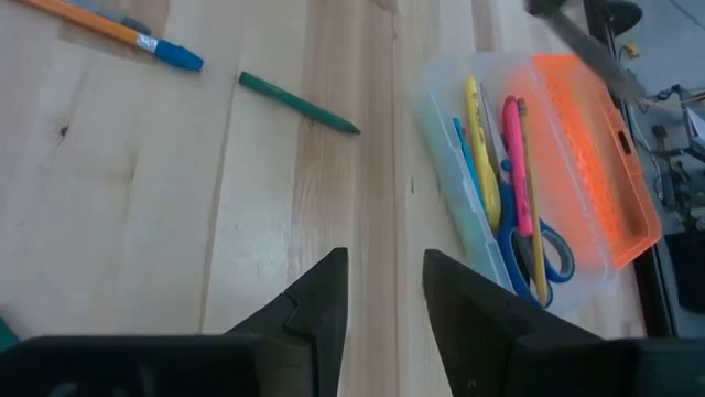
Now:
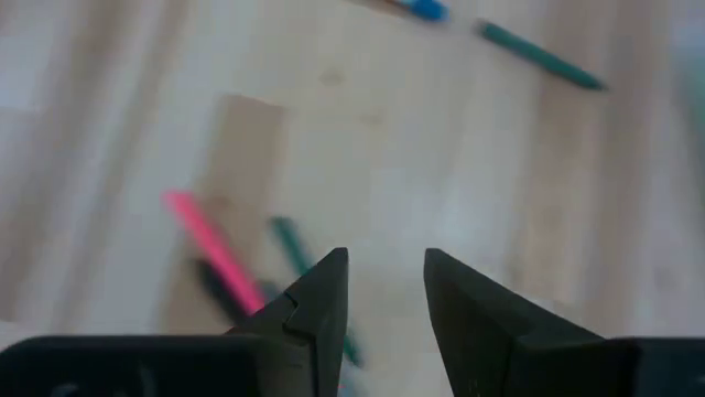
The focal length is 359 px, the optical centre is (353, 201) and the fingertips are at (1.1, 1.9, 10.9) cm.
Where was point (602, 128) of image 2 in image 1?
[361, 166]
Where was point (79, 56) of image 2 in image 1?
out of view
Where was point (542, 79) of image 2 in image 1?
[303, 125]
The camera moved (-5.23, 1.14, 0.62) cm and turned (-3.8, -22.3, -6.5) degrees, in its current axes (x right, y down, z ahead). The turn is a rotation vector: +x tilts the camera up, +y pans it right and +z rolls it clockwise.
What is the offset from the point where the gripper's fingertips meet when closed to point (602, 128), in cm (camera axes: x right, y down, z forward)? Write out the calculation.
In image 1: (361, 166)
Lens distortion: small
With the camera's turn undone = (361, 166) rotated by (3.8, 22.3, 6.5) degrees = (516, 147)
Shift in x = 516 - 602 = -86 px
Pixels from centre = 516 - 353 = 163 px
Depth = (focal length * move right - pixels from centre * move ahead) / shift = (359 * (-5.23) - 163 * 0.62) / (-86) = (-1877.57 - 101.06) / (-86) = -1978.63 / (-86) = 23.0 cm
Right of the camera ≈ 16.2 cm
Down from the camera ≈ -4.7 cm
From the fingertips = (right, down, depth) - fingertips = (16.2, -4.7, 23.0) - (1.1, 1.9, 10.9) = (15.1, -6.6, 12.1) cm
Between the fingers? no
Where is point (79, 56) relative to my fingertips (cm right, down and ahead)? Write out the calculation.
In image 1: out of view, so can't triangulate
Estimated depth ≈ 18.7 cm
Right of the camera = (x - centre x) * depth / focal length = (79 - 353) * 18.7 / 359 = -14.3 cm
Down from the camera = (y - centre y) * depth / focal length = (56 - 201) * 18.7 / 359 = -7.6 cm
From the fingertips = (right, down, depth) - fingertips = (-14.3, -7.6, 18.7) - (1.1, 1.9, 10.9) = (-15.4, -9.5, 7.8) cm
Between the fingers? no
